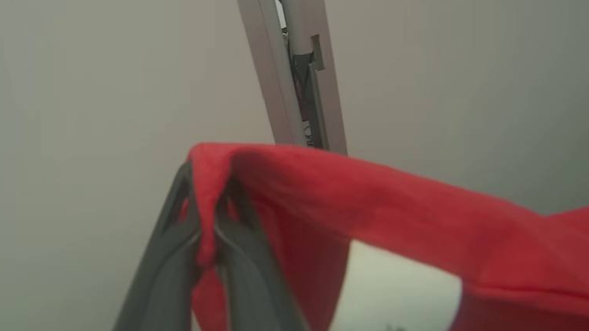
Question: From where this photo was taken, how far away is the grey metal rail at <292, 5>? Measure in centimeters.
Answer: The camera is 32.3 centimetres from the grey metal rail at <292, 5>.

Question: If you stretched a string from the grey metal rail at <292, 5> straight to the spot at pixel <140, 53>, how long would it be? Measure in centimeters.
Answer: About 13.5 centimetres apart.

Question: Is the spot at pixel <546, 177> at a shallower depth than the spot at pixel <150, 122>? (yes/no)
Answer: No.

Question: Find the depth of the spot at pixel <184, 75>. Measure in centimeters.
Answer: Its depth is about 31.5 centimetres.

